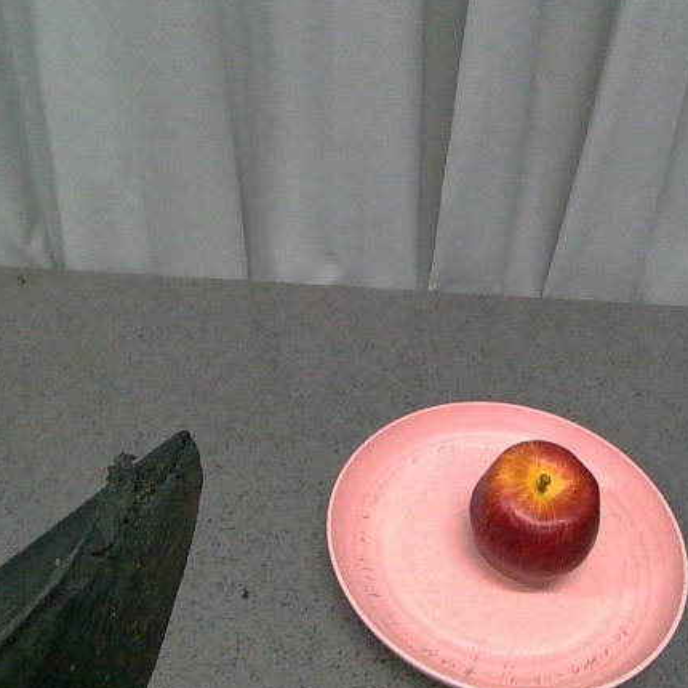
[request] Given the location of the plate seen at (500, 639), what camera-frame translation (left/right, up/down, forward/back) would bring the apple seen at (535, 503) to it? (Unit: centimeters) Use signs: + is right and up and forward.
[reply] (-2.0, -7.9, +0.2)
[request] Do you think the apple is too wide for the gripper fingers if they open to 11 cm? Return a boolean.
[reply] false
